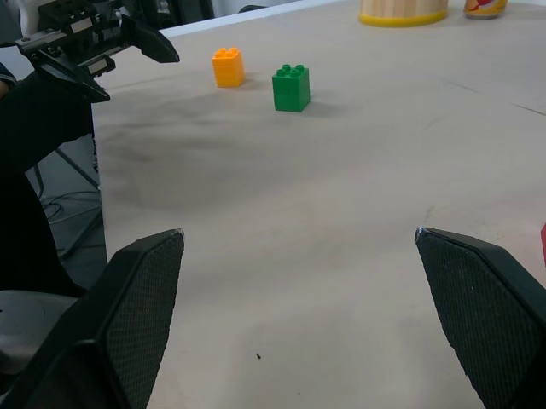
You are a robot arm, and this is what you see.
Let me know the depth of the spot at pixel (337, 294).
17.1 cm
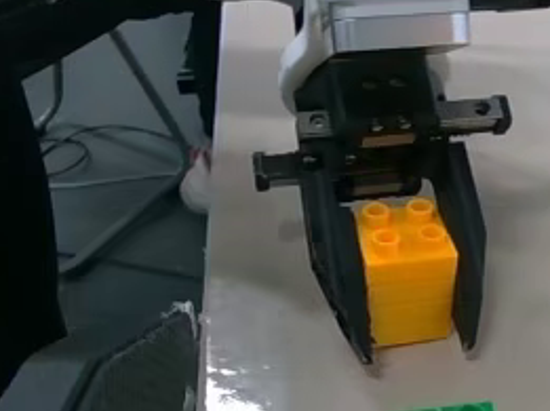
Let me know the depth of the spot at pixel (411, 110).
27.7 cm
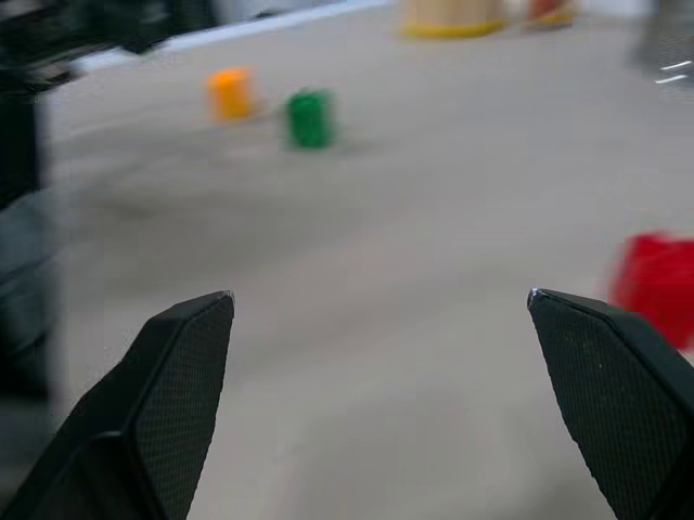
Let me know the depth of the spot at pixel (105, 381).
6.3 cm
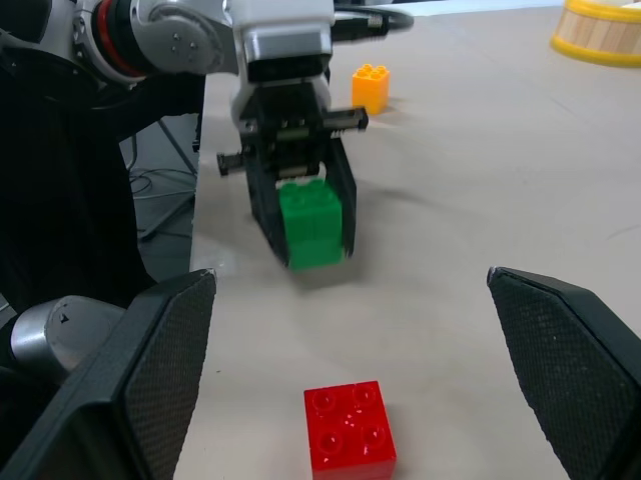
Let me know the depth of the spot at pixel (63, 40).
28.0 cm
